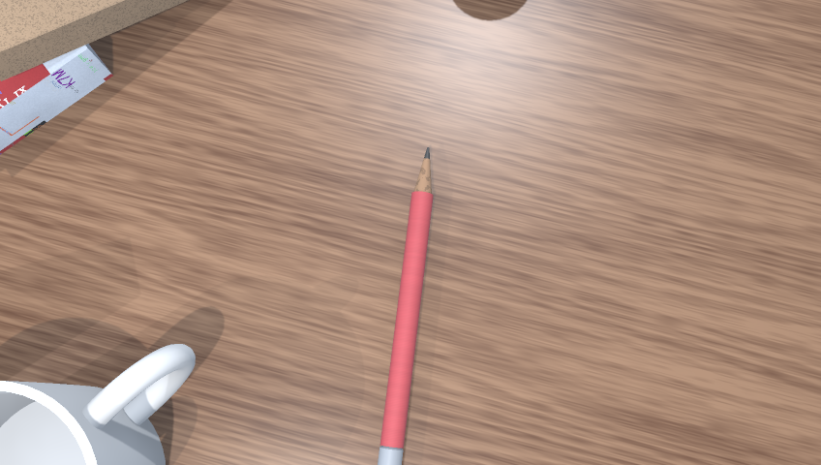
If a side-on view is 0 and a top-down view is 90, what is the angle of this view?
About 77 deg.
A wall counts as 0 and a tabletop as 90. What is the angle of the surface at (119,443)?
About 1 deg.
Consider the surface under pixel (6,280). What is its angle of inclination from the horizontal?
About 0 deg.
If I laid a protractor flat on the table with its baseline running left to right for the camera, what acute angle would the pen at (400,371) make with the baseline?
About 83 deg.
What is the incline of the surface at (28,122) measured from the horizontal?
About 90 deg.
